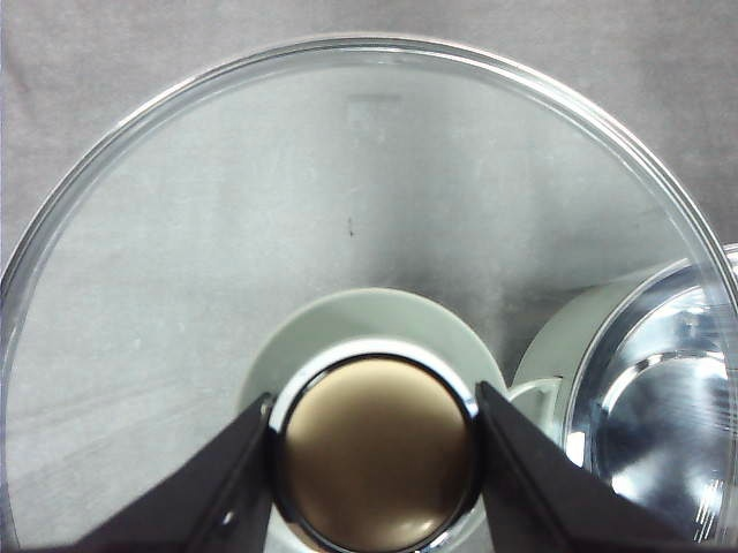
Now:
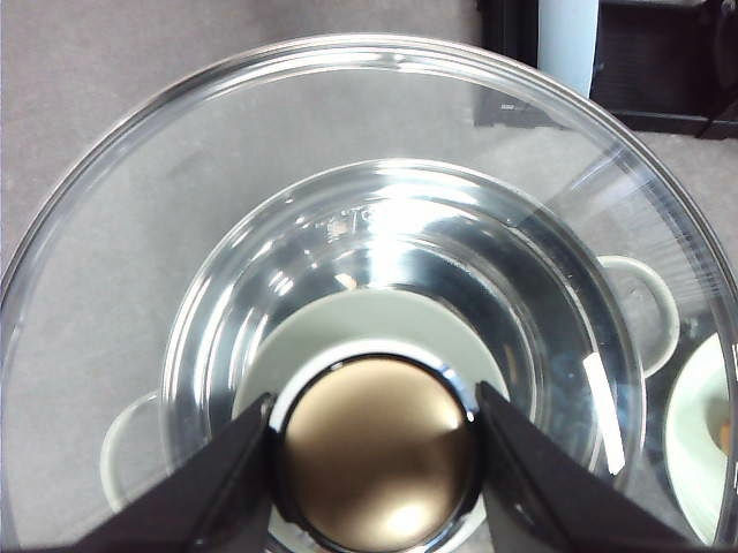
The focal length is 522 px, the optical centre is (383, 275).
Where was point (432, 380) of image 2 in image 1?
moved
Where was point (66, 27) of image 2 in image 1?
[468, 17]
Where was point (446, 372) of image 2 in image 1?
moved
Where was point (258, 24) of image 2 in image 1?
[640, 69]
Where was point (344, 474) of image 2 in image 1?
moved
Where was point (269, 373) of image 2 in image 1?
moved
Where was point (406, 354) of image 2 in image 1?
moved
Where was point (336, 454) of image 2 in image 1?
moved
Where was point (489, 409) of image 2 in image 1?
on the gripper
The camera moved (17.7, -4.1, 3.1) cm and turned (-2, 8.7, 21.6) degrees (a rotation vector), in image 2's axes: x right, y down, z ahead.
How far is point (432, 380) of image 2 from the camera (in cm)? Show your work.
Same point in image 1: it moved, so can't triangulate
Depth ≈ 10.5 cm
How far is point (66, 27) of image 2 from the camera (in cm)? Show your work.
Same point in image 1: (468, 17)
Lens distortion: small
Corrected for the turn = (468, 17) rotated by (2, -8.7, -21.6) degrees = (285, -5)
Shift in x = 285 - 66 = 219 px
Pixels from centre = 285 - 383 = -98 px
Depth = (focal length * move right - pixels from centre * move ahead) / shift = (522 * 17.7 - (-98) * 3.1) / 219 = (9239.4 - (-303.8)) / 219 = 9543.2 / 219 = 43.6 cm
